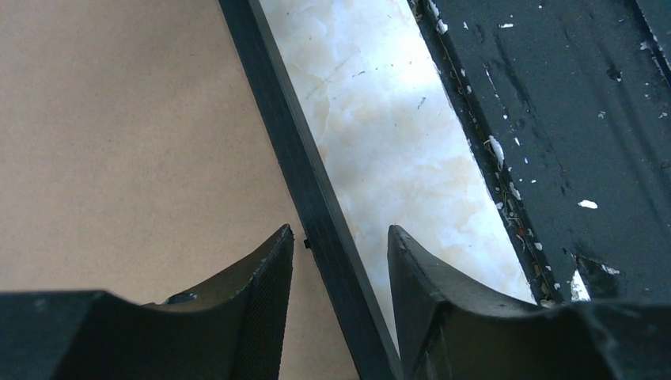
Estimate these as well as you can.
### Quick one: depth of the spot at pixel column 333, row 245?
0.151 m

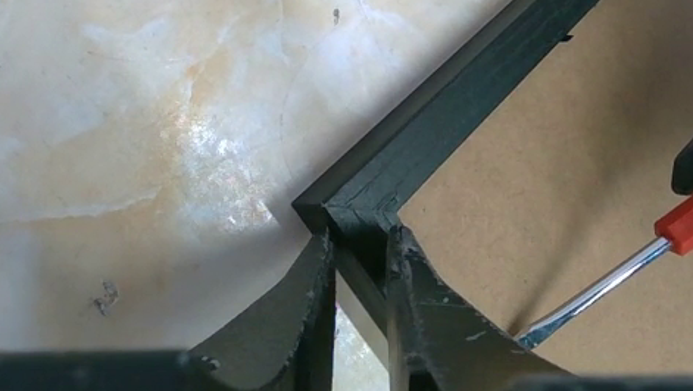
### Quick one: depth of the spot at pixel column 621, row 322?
0.211 m

